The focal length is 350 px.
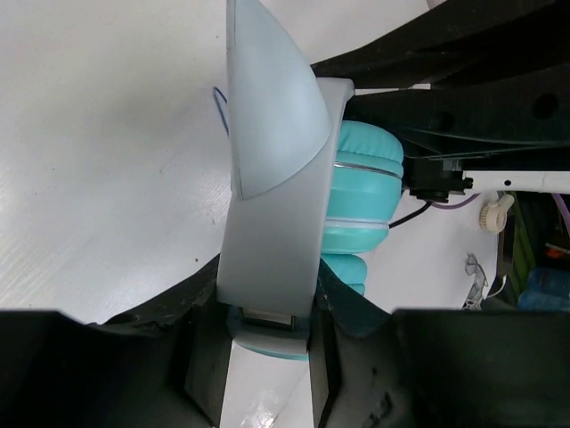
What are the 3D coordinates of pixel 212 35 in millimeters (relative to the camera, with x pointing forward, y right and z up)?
(373, -78, 195)

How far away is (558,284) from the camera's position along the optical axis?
122.00 inches

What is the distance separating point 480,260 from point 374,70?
84.8cm

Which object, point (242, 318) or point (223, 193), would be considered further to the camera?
point (223, 193)

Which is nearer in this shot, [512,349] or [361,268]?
[512,349]

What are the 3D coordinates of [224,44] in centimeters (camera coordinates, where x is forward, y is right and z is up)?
(38.4, -6.6, 19.1)

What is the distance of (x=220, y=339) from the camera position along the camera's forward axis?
0.326 ft

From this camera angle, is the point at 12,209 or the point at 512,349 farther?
the point at 12,209

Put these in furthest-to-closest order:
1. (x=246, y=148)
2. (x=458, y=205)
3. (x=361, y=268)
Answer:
1. (x=458, y=205)
2. (x=361, y=268)
3. (x=246, y=148)

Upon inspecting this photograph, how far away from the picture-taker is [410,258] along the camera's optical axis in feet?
2.158

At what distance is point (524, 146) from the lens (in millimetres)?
110

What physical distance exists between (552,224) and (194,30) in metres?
4.217

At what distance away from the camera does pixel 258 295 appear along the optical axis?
98 mm

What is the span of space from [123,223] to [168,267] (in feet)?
0.222

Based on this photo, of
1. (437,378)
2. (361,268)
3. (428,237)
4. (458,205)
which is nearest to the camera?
(437,378)

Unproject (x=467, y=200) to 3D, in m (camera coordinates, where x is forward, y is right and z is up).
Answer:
(0.758, 0.397, 0.037)

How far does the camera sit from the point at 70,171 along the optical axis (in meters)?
0.308

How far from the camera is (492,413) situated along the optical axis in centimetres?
3.3

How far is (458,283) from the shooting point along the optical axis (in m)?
0.793

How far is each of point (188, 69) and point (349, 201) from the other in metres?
0.300

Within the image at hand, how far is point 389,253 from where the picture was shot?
0.616m

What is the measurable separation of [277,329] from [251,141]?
0.183 feet

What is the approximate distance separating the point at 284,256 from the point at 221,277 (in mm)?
19
